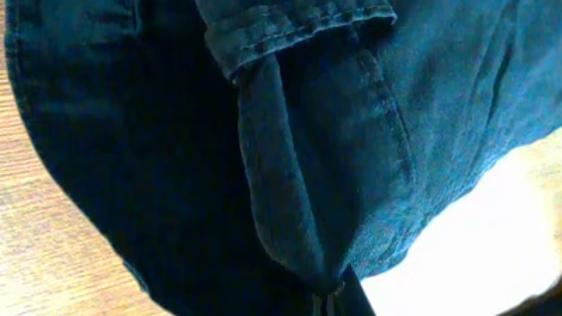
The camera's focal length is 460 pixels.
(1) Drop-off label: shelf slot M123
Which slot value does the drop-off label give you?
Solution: M123
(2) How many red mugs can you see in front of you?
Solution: There are no red mugs in view.
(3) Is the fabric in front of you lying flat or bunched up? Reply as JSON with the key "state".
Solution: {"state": "bunched up"}
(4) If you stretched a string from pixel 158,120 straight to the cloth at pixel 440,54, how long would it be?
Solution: Best guess: 14 cm.
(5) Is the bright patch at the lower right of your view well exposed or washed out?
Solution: Washed out
